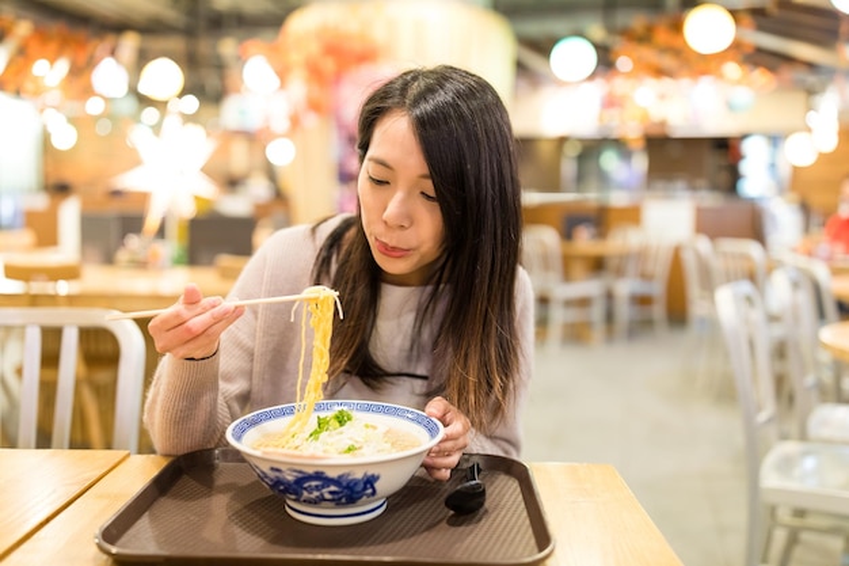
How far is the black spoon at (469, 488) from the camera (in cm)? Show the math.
Edges: (479, 463), (447, 508)
True span across the line of sight ≈ 7.1 cm
Span in pixels = √((479 - 447)² + (508 - 463)²) = 55 px
Focal length ≈ 800 px
Distance from the camera = focal length × true span / span in pixels = 800 × 7.1 / 55 = 103.3 cm
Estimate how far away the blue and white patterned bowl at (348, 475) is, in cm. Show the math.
Edges: (226, 436), (443, 436)
True span across the line of sight ≈ 25.4 cm
Span in pixels = 443 - 226 = 217 px
Distance from the camera = focal length × true span / span in pixels = 800 × 25.4 / 217 = 93.6 cm
